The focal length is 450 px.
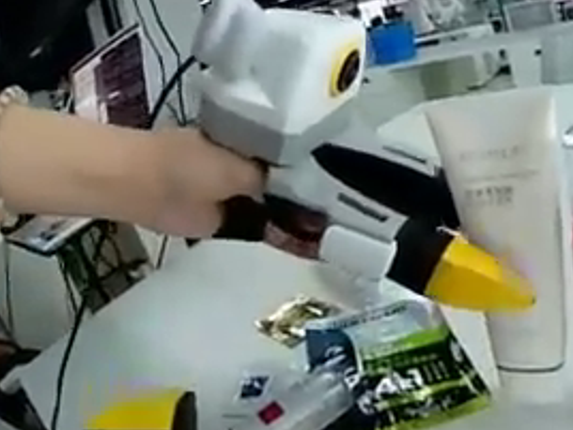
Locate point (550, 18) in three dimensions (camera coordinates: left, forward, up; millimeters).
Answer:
(-2064, 2921, 1615)

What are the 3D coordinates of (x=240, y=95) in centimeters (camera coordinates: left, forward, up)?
(2.2, 19.3, 5.2)

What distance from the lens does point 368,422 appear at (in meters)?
0.27

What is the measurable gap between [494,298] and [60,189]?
0.22m

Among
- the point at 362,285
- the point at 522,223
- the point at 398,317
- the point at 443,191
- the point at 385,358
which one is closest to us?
the point at 522,223

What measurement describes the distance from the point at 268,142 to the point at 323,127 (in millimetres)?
36

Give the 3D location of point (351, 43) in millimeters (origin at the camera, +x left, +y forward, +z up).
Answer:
(-29, 203, 82)

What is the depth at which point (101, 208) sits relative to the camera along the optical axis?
8.98 inches

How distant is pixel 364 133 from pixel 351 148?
19mm

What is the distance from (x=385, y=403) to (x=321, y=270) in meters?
0.23

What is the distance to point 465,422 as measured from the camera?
0.782ft

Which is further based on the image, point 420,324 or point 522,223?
point 420,324

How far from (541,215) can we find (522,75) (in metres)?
2.29

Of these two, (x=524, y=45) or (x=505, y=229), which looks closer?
(x=505, y=229)

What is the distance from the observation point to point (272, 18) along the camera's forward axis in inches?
7.32

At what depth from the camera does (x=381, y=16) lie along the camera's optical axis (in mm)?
5214

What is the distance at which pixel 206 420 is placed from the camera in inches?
13.13

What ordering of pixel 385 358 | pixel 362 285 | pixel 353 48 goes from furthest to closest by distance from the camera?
pixel 362 285, pixel 385 358, pixel 353 48

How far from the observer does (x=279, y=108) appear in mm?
188

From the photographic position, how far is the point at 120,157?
0.722ft

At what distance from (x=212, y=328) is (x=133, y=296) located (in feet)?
0.72

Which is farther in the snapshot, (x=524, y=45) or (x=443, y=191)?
(x=524, y=45)

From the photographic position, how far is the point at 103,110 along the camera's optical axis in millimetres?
809
